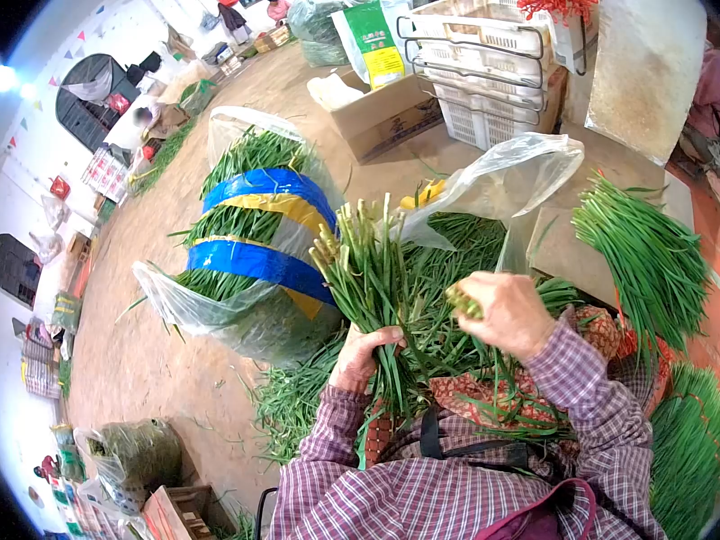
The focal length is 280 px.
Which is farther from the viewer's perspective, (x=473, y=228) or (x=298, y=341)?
(x=473, y=228)

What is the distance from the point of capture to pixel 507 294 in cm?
24.1

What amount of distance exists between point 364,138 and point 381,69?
0.34 m

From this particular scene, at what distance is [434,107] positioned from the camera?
106.5 cm

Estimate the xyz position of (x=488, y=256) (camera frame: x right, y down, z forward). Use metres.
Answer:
(0.392, -0.041, 0.787)

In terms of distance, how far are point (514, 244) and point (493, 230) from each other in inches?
13.92

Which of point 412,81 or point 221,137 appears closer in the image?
point 221,137

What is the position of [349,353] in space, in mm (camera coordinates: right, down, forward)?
(-15, 113, 362)

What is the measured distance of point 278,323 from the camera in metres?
0.57

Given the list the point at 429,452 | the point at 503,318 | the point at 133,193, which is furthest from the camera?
the point at 133,193

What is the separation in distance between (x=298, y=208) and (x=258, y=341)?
307 mm

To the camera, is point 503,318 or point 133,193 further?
point 133,193

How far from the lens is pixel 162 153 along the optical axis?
2697 millimetres

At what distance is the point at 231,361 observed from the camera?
1.03 meters

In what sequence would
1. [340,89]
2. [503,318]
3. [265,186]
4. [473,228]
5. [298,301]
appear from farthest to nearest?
[340,89]
[473,228]
[298,301]
[265,186]
[503,318]

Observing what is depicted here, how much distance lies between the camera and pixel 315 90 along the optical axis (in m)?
0.96

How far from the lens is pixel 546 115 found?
2.367 feet

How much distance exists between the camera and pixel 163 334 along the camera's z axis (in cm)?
132.2

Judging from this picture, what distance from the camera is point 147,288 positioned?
49.9 centimetres

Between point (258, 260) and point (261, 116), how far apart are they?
0.34m

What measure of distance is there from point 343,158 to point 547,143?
1.09 meters

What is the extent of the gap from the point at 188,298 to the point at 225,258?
0.353 feet

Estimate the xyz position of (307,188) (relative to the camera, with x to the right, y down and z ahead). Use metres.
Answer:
(-0.110, -0.170, 0.553)
